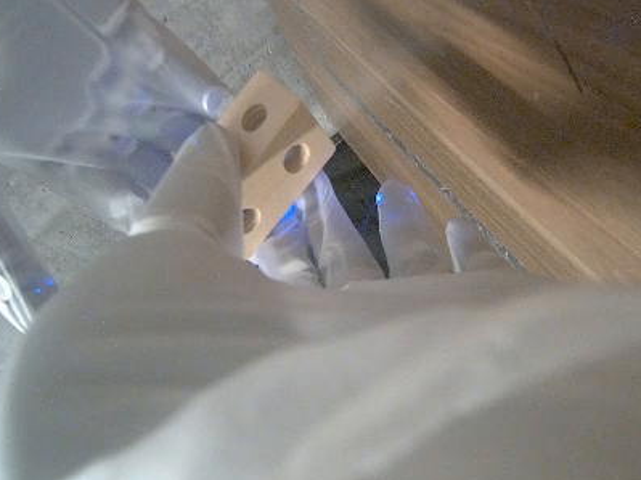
**The surface at (457,106) — depth? No need to be exact. Answer in a sentence.**
From the lens, the surface at (457,106) is about 0.22 metres away.

**Measure the surface at (548,199) to the surface at (384,166), straight line. No need to be exact. Answer in a sentence.**
The direct distance between the surface at (548,199) and the surface at (384,166) works out to 0.36 metres.

**From this vantage point, how far off is the surface at (548,199)? No need to be exact. Answer in a sentence.**
Along the camera's viewing axis, the surface at (548,199) is 0.19 metres out.

**Does the camera see the surface at (384,166) from a shorter distance than the surface at (338,63)?**
no

**So is the surface at (351,116) further from the camera than 0.3 metres, would you say?**
yes

**Compute the depth of the surface at (375,52) in camera coordinates. No need to be exact. Answer in a sentence.**
Judging by eye, the surface at (375,52) is 0.30 metres from the camera.

